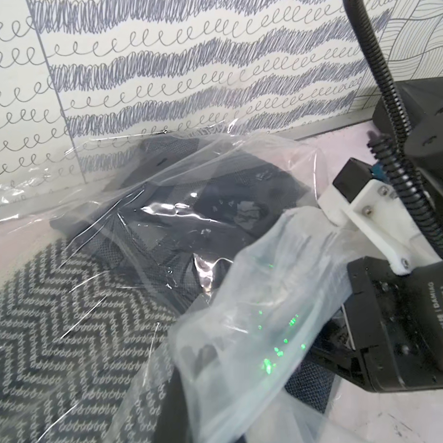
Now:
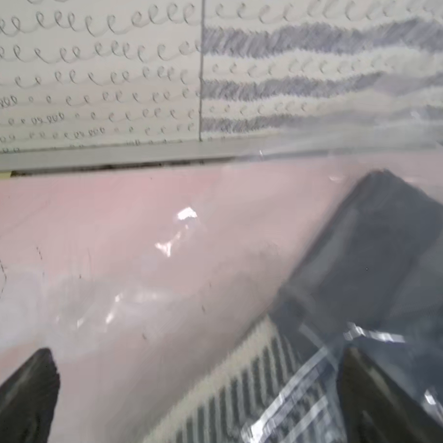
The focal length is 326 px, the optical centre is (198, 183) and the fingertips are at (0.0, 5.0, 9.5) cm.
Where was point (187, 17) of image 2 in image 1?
[31, 58]
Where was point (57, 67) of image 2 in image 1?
out of view
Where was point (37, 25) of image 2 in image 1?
out of view
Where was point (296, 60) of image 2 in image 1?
[140, 86]
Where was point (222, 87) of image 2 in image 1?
[87, 122]
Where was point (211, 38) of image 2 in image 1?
[59, 75]
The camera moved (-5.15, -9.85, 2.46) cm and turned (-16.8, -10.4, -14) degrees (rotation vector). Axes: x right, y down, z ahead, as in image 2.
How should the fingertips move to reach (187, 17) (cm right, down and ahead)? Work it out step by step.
In image 1: (31, 58)
Lens distortion: small
Without the rotation = (31, 58) rotated by (16.8, 10.4, 14) degrees = (126, -91)
Disparity in y = -91 − 17 = -108 px
Pixels from centre = -91 − 183 = -274 px
Depth = (focal length × move down − pixels from centre × move ahead) / disparity = (326 × (-9.85) − (-274) × 2.46) / (-108) = (-3211.1 − (-674.04)) / (-108) = -2537.06 / (-108) = 23.5 cm
Right of the camera ≈ -0.8 cm
Down from the camera ≈ -11.2 cm
From the fingertips = (right, down, depth) − fingertips = (-0.8, -11.2, 23.5) − (0.0, 5.0, 9.5) = (-0.8, -16.2, 14.0) cm
Would the fingertips close on that exact spot? no
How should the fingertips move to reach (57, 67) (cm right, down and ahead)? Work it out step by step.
In image 1: out of view, so can't triangulate
Depth by eye ≈ 27.2 cm
Right of the camera ≈ -11.7 cm
Down from the camera ≈ -9.1 cm
From the fingertips = (right, down, depth) − fingertips = (-11.7, -9.1, 27.2) − (0.0, 5.0, 9.5) = (-11.7, -14.1, 17.7) cm
Would the fingertips close on that exact spot? no
